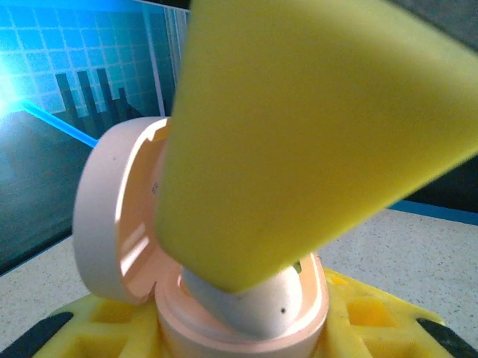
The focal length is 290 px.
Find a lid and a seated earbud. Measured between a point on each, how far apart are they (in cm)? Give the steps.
Lid: pixel (115, 242), depth ≈ 4.7 cm
Seated earbud: pixel (261, 312), depth ≈ 5.2 cm
Difference across the image ≈ 2.8 cm
Depth difference = 5.2 − 4.7 = 0.5 cm
Total distance = √(difference across the image² + depth difference²) = √(2.8² + 0.5²) = 2.8 cm
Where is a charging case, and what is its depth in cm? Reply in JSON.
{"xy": [138, 281], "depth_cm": 6.0}
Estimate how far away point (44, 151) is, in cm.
53.3
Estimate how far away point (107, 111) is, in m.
0.63
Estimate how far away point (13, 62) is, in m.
0.47
